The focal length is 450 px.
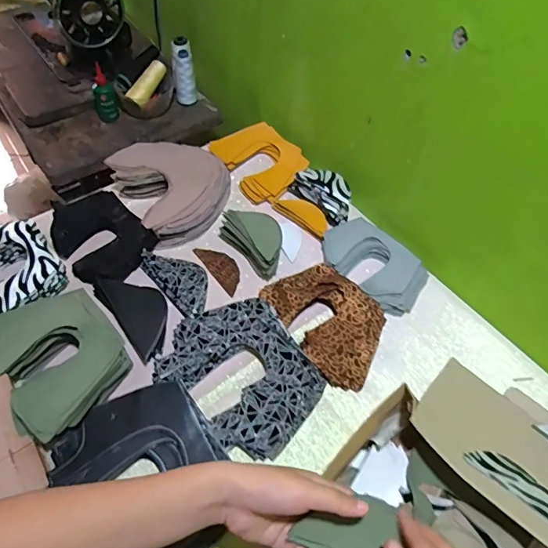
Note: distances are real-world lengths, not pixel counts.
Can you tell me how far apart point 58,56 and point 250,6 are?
46.8 cm

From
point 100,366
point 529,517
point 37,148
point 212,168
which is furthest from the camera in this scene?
point 37,148

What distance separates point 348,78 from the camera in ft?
2.189

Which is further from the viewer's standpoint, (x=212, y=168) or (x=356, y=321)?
(x=212, y=168)

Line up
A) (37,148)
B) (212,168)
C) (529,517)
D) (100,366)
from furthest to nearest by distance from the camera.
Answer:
(37,148)
(212,168)
(100,366)
(529,517)

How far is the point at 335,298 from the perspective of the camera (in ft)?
2.156

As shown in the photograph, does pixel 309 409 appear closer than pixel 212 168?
Yes

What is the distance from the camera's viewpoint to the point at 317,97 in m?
0.744

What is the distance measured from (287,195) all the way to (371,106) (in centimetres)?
21.7

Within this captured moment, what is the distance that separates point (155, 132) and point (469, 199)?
610mm

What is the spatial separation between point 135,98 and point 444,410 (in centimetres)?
77.2

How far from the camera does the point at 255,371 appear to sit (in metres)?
0.623

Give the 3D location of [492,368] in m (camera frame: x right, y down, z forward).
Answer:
(0.299, 0.127, 0.639)

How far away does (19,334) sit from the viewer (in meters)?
0.559

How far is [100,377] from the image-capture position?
21.57 inches

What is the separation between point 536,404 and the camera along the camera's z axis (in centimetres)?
61.2

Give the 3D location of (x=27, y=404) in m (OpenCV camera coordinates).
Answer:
(-0.291, 0.153, 0.519)

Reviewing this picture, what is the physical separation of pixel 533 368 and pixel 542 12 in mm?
455

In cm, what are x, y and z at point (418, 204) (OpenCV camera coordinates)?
(21.3, -10.5, 66.9)

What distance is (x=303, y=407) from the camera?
57.5 centimetres

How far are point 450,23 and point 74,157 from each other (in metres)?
0.681

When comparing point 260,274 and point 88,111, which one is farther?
point 88,111

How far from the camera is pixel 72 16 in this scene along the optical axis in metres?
0.810
